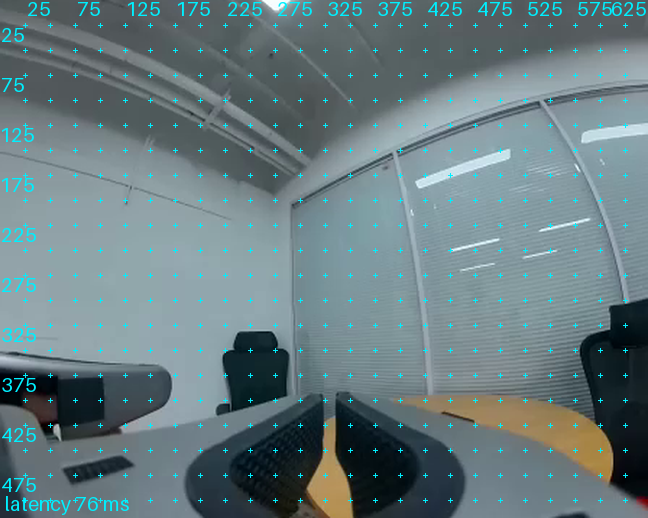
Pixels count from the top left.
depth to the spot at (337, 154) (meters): 1.86
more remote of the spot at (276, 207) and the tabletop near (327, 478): spot at (276, 207)
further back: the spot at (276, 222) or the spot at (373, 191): spot at (276, 222)
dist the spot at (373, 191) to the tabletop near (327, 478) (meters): 1.58
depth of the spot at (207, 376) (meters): 1.29
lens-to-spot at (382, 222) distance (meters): 1.43
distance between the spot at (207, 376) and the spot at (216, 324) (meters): 0.38
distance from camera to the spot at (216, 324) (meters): 1.47
